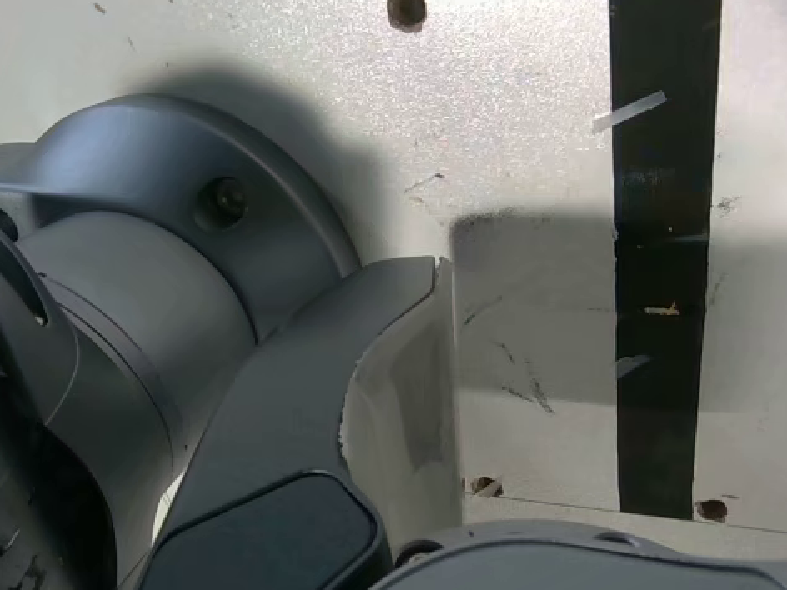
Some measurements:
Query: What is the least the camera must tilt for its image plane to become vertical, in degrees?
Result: 53°
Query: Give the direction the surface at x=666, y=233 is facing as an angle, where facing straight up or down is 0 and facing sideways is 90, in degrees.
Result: 1°
